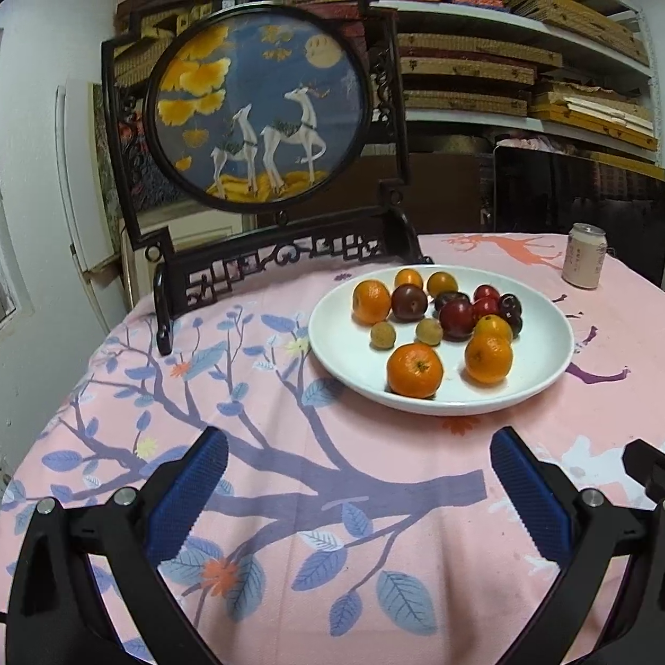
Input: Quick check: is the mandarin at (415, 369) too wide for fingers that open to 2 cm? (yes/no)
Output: Yes.
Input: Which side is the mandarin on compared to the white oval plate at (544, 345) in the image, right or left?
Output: Left.
